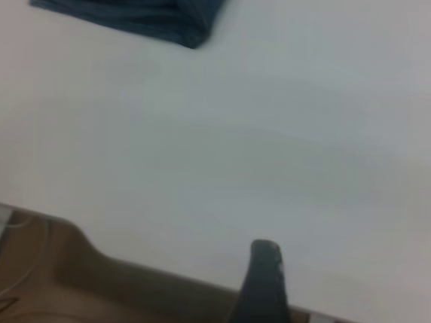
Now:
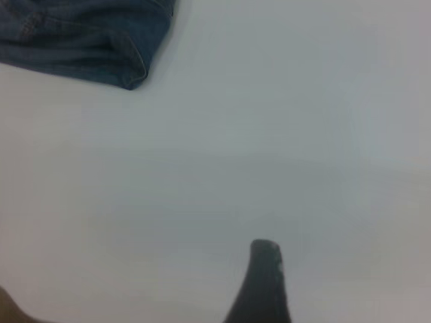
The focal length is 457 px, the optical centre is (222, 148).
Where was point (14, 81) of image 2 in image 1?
[88, 37]
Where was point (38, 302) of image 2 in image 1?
[112, 239]
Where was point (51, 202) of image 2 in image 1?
[122, 153]
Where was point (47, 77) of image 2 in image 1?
[118, 34]
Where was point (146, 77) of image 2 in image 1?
[208, 36]
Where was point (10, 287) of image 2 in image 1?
[88, 225]
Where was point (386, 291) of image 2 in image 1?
[424, 256]
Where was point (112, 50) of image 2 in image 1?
[178, 9]
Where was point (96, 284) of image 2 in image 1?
[161, 229]
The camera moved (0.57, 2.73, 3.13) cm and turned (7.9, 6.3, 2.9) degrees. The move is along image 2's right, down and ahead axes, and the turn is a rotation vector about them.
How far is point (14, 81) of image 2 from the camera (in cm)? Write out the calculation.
In image 1: (88, 37)
Lens distortion: small
Corrected for the turn = (88, 37) rotated by (-7.9, -6.3, -2.9) degrees = (31, 107)
Disparity in y = 107 - 81 = 26 px
Pixels from centre = 107 - 148 = -41 px
Depth = (focal length × move down - pixels from centre × move ahead) / disparity = (457 × 2.73 - (-41) × 3.13) / 26 = (1247.61 - (-128.33)) / 26 = 1375.94 / 26 = 52.9 cm
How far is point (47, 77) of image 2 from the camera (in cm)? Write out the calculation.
In image 1: (118, 34)
Lens distortion: small
Corrected for the turn = (118, 34) rotated by (-7.9, -6.3, -2.9) degrees = (63, 103)
Disparity in y = 103 - 77 = 26 px
Pixels from centre = 103 - 148 = -45 px
Depth = (focal length × move down - pixels from centre × move ahead) / disparity = (457 × 2.73 - (-45) × 3.13) / 26 = (1247.61 - (-140.85)) / 26 = 1388.46 / 26 = 53.4 cm
